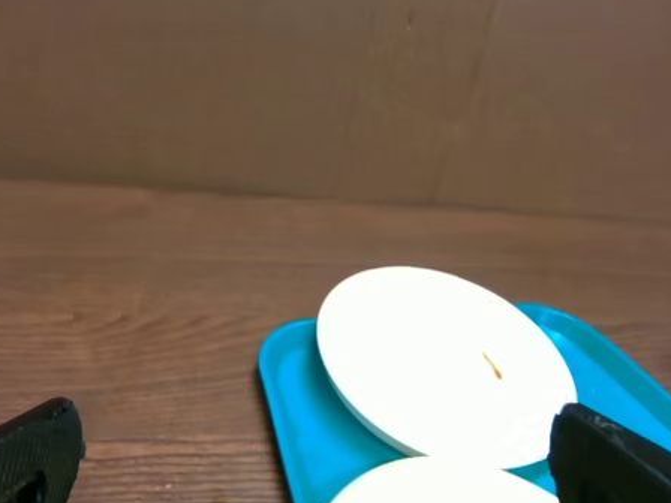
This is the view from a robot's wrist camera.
The z-distance from the camera to the tray seen at [301, 418] is 31 centimetres.
The range from the camera to pixel [565, 247] is 63 centimetres.
Pixel [256, 488] is at a depth of 27 centimetres.
Pixel [653, 354] is at a depth of 45 centimetres.
